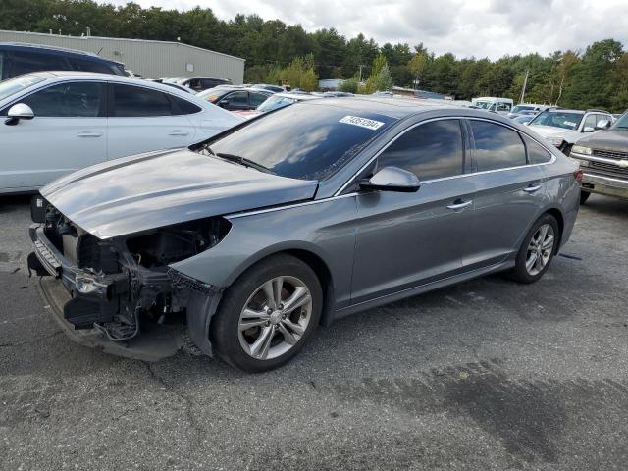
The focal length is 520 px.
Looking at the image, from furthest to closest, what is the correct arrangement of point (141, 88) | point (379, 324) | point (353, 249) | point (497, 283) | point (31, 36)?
point (31, 36) → point (141, 88) → point (497, 283) → point (379, 324) → point (353, 249)

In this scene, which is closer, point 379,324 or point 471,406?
point 471,406

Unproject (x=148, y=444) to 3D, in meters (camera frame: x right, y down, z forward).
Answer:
(-0.79, 1.00, 2.48)

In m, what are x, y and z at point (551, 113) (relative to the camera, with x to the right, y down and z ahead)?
(6.36, -3.27, 13.84)

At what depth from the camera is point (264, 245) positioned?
287 centimetres

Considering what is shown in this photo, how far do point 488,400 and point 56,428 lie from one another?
2.38m

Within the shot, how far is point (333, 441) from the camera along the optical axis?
2625mm

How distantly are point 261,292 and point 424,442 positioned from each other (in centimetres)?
120

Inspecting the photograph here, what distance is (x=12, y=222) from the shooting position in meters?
5.69

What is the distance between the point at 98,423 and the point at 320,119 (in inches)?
101

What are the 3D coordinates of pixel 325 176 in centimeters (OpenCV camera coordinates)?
(7, -38, 334)

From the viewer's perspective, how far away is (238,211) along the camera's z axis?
9.53ft

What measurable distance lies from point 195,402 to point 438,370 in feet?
5.15

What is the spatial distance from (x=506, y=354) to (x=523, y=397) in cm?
55

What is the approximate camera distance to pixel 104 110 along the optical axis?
632 centimetres

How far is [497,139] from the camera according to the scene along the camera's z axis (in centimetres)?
442

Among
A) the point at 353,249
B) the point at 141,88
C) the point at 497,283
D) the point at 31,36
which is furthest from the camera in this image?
the point at 31,36

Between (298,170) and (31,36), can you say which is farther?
(31,36)

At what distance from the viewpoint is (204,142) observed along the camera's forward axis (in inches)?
172

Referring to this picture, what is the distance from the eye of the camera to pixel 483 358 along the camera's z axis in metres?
3.61

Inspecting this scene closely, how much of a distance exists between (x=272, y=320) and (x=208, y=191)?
2.78ft

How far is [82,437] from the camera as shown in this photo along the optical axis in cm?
248

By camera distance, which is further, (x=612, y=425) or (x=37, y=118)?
(x=37, y=118)
